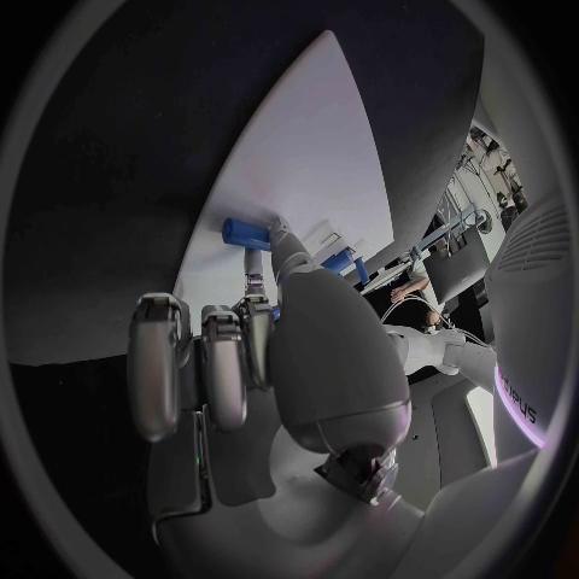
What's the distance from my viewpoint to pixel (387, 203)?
175 millimeters from the camera.
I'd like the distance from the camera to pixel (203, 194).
85 millimeters from the camera.
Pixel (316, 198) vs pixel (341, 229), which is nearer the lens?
It looks like pixel (316, 198) is nearer.
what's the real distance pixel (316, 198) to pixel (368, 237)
165 millimeters or so.
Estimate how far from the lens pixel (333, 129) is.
Roughly 75 millimeters.
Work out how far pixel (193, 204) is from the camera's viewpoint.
Maybe 87 millimeters.
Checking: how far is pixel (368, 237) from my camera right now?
Around 244 millimeters.
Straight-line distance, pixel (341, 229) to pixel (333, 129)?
Just about 122 millimeters.
